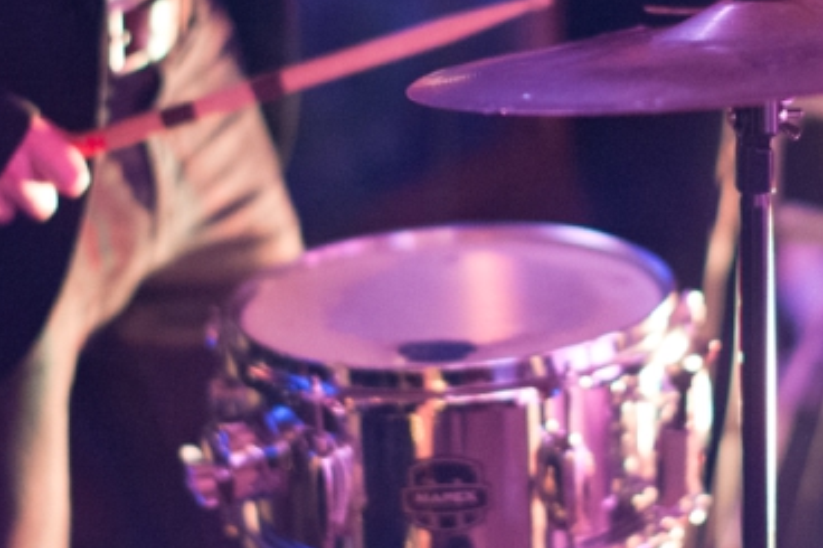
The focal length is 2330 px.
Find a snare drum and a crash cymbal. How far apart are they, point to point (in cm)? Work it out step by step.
Snare drum: at (457, 417), depth ≈ 129.1 cm
Crash cymbal: at (770, 54), depth ≈ 115.3 cm
Difference in the image plane ≈ 25.3 cm
Depth difference = 129.1 - 115.3 = 13.8 cm
Straight-line distance = √(difference in the image plane² + depth difference²) = √(25.3² + 13.8²) = 28.8 cm
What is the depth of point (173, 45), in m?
1.426
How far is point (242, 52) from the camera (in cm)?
149.8
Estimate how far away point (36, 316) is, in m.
1.322
